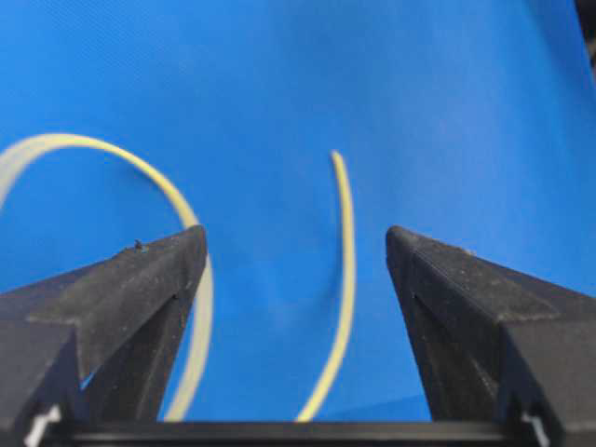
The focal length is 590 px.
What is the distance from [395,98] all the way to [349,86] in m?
0.019

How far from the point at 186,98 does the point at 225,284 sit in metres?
0.073

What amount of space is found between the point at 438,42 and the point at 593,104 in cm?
7.1

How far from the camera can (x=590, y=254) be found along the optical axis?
243 mm

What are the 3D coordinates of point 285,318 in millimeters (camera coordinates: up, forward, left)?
(-38, 228, 1)

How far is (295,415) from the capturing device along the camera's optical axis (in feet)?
0.732

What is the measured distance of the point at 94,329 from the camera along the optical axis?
85 millimetres

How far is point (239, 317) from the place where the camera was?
225 millimetres

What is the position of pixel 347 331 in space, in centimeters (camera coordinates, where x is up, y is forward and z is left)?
(-4.4, 23.2, -2.3)

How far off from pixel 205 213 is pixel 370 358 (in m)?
0.086

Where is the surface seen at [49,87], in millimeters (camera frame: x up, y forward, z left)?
(49, 219, 88)

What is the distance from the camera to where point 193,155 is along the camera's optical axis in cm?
22.9

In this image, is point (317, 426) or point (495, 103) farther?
point (495, 103)

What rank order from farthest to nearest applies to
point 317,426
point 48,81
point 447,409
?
point 48,81
point 447,409
point 317,426

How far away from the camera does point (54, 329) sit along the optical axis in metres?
0.079

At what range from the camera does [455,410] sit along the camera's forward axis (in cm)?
11.8

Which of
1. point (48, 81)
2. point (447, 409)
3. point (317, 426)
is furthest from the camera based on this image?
point (48, 81)

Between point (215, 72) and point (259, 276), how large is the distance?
0.267 ft

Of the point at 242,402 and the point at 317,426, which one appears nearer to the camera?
the point at 317,426

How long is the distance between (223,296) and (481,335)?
5.77 inches

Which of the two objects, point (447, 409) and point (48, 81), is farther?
point (48, 81)

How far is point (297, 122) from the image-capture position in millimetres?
237

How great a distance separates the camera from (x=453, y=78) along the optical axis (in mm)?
244
